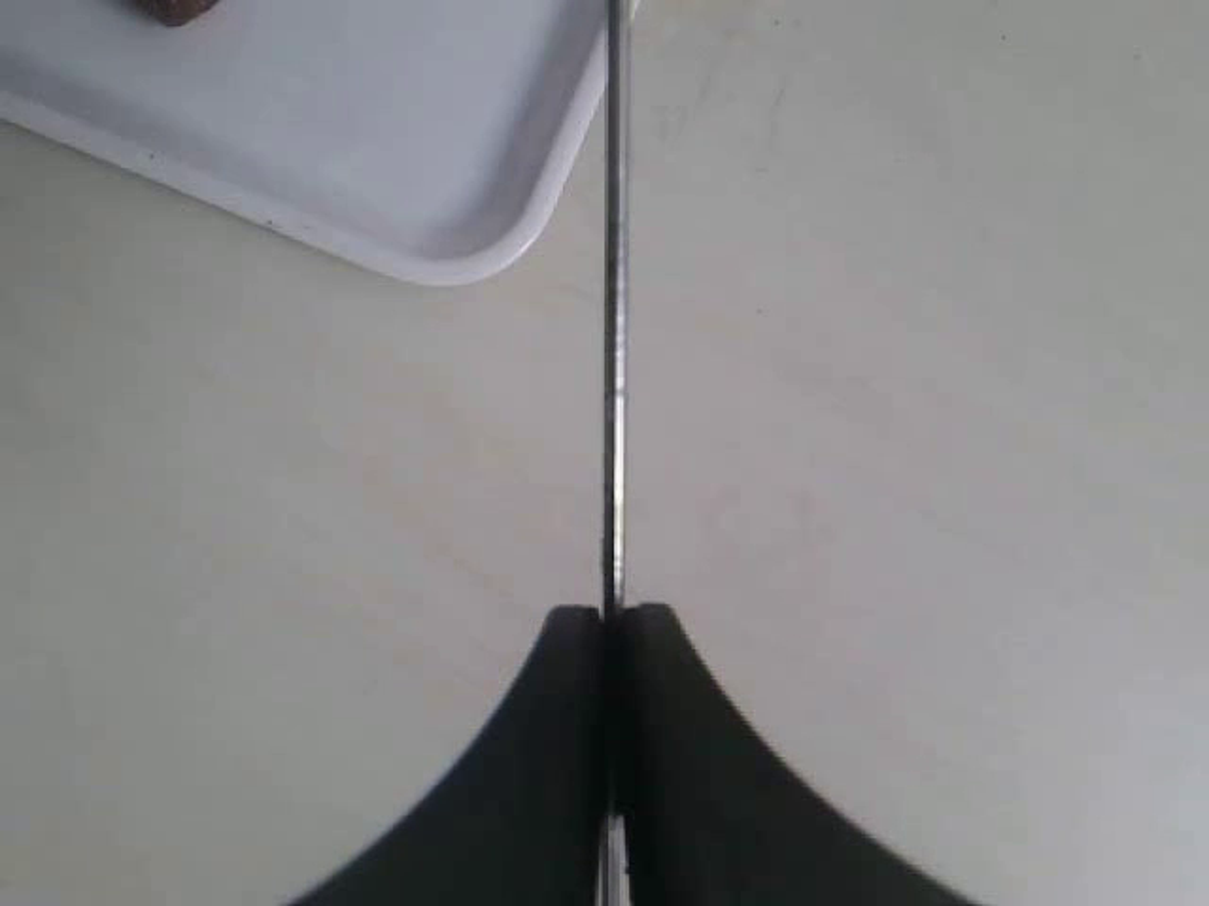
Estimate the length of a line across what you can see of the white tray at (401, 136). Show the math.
True size ~ 12.7 cm
Edge pixels: (63, 142), (578, 142)
Size in the image = 578 - 63 = 515 px
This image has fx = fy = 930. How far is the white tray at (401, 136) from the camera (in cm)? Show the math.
Distance = focal length * true size / size in the image = 930 * 12.7 / 515 = 22.9 cm
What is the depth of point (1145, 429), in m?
0.262
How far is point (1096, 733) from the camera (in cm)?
25.4
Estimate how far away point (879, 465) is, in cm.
25.3
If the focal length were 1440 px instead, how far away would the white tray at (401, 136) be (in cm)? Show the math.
Distance = focal length * true size / size in the image = 1440 * 12.7 / 515 = 35.5 cm
